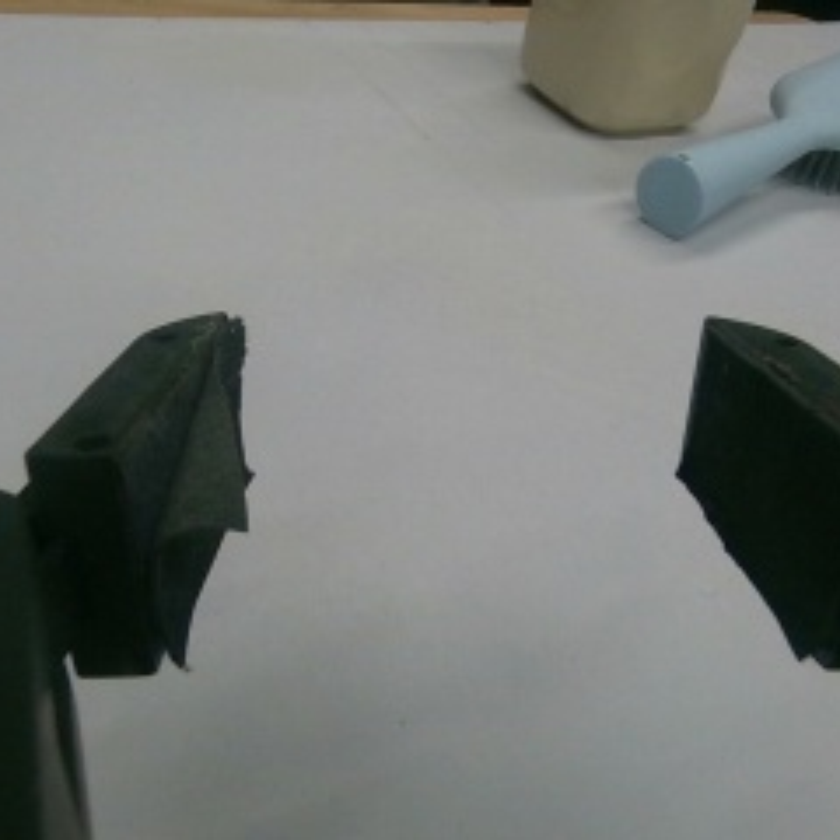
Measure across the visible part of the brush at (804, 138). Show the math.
Physical size ≈ 5.3 cm
Edge pixels: (789, 75), (816, 187)
Apparent size = √((816 - 789)² + (187 - 75)²) = 115 px
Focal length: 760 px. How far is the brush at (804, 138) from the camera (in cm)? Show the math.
Depth = focal length · physical size / apparent size = 760 · 5.3 / 115 = 35.0 cm
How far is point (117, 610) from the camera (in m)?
0.08
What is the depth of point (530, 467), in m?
0.19
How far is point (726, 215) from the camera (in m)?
0.32
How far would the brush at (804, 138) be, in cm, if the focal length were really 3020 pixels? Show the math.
Depth = focal length · physical size / apparent size = 3020 · 5.3 / 115 = 139.2 cm
